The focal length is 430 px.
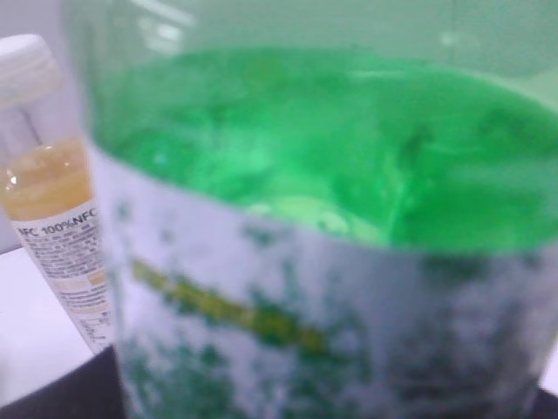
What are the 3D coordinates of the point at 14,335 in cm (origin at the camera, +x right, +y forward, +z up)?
(-16.5, 26.6, -8.5)

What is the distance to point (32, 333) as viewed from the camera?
0.26 metres

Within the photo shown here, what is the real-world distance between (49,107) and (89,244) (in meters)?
0.06

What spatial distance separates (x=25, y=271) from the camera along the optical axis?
0.32 m

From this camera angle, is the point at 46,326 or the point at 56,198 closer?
the point at 56,198

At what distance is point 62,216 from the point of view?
0.577ft

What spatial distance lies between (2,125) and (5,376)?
15.9 centimetres

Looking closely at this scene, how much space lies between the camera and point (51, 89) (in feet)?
0.56

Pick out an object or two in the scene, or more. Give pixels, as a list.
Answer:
- sprite [331,226]

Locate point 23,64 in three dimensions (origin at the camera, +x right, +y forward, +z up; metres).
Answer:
(-0.097, 0.162, 0.050)

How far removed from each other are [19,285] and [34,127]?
0.19m

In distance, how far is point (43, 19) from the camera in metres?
0.30

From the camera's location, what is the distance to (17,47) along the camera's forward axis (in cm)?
16.3

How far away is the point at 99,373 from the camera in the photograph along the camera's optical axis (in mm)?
73

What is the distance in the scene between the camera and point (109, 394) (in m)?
0.07

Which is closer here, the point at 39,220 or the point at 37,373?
the point at 39,220
